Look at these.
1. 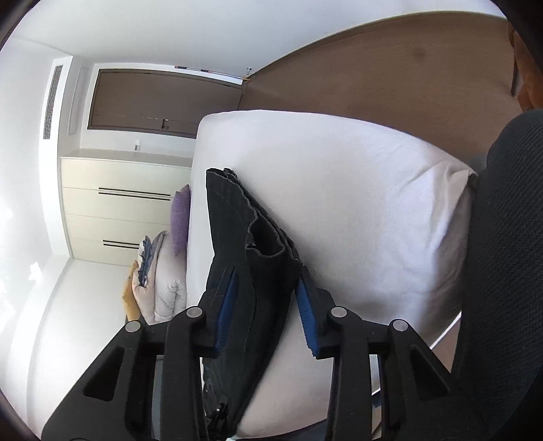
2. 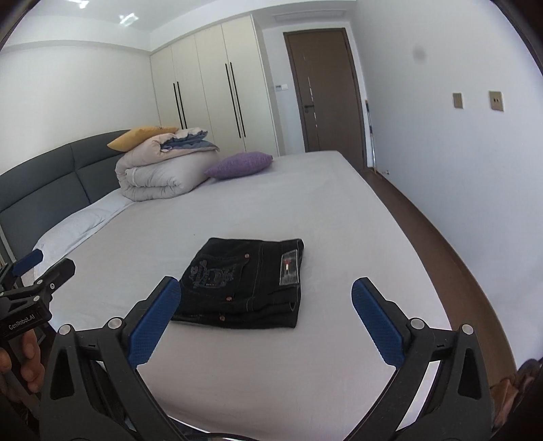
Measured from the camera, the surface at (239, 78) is 223 centimeters away.
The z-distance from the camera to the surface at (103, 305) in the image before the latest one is 181 centimeters.
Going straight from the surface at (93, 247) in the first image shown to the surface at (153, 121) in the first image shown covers 202 centimeters.
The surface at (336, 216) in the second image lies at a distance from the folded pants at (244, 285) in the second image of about 37 centimeters.
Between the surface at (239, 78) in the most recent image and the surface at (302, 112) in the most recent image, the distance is 112 centimeters.
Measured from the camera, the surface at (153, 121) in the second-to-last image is 245 centimeters away.
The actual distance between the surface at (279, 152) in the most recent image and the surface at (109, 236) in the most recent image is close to 237 centimeters.
